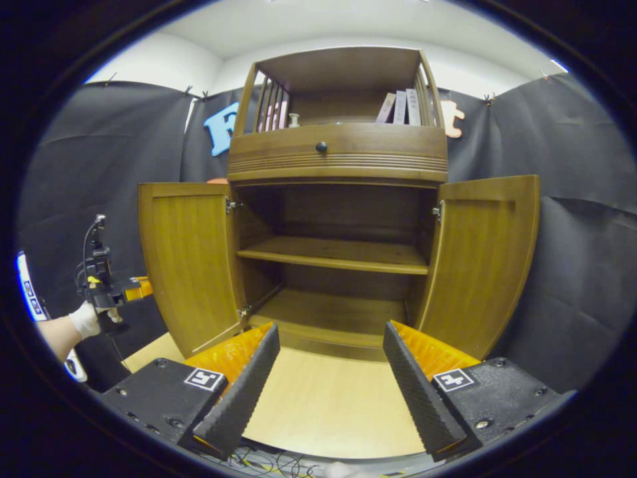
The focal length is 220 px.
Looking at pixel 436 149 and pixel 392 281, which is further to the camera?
pixel 392 281

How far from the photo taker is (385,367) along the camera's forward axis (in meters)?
0.508

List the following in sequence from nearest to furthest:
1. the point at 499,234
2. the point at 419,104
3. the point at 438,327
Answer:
the point at 499,234, the point at 438,327, the point at 419,104

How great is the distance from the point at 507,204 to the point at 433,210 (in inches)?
9.57

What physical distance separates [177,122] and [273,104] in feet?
1.952

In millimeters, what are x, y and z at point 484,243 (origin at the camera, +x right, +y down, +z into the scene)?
(229, 6, 229)

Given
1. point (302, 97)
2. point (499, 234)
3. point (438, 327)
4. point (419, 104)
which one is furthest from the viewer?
point (302, 97)

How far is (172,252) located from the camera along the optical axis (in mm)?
366

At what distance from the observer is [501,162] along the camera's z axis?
76.0cm

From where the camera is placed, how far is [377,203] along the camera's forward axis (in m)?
0.781

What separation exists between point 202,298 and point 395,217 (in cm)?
71.6

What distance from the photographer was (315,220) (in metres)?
0.848

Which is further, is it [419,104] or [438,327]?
[419,104]

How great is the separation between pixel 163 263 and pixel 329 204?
0.634m

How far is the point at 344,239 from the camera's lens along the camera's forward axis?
79.0cm

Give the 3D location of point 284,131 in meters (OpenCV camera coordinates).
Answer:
(-0.089, -0.303, 0.460)

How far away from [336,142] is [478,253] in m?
0.382

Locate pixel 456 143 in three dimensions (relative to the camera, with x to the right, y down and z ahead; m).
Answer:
(0.680, -0.553, 0.798)

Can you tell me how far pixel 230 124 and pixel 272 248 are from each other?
0.838 meters

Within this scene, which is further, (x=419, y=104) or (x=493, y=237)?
(x=419, y=104)

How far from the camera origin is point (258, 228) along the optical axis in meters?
0.690

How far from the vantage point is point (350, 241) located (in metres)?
0.761

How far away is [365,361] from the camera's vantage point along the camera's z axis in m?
0.548
